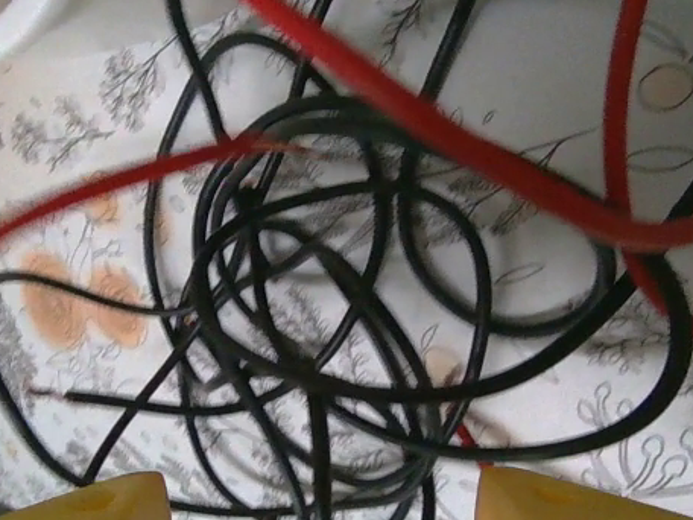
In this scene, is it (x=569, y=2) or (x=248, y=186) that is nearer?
(x=569, y=2)

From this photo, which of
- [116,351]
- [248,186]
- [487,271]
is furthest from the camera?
[116,351]

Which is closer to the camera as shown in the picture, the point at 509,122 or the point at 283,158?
the point at 509,122

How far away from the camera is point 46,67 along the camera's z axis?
0.194 metres

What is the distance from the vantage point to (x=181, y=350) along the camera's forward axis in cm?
18.0

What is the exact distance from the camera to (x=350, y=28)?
134 millimetres

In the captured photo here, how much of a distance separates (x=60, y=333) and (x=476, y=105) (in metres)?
0.185

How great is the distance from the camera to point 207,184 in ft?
0.499

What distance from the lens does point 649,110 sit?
4.25 inches

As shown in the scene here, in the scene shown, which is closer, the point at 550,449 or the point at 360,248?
the point at 550,449

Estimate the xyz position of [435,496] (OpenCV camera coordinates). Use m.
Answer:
(0.022, 0.058, 0.144)

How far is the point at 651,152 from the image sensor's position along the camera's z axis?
10.9 cm

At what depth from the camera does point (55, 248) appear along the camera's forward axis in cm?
21.6

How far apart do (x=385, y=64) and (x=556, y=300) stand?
0.062 m

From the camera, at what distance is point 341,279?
0.145 metres

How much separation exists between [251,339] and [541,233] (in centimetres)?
8.9

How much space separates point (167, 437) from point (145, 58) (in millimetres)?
126

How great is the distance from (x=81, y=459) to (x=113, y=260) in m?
0.100

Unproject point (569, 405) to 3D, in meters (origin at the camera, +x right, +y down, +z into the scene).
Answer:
(0.047, 0.031, 0.128)

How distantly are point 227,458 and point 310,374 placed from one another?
0.357 ft

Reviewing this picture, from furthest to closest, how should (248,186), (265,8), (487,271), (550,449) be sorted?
1. (248,186)
2. (487,271)
3. (550,449)
4. (265,8)

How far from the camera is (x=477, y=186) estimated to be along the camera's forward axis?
0.127 m

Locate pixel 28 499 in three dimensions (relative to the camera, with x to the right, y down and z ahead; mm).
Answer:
(-156, 117, 278)
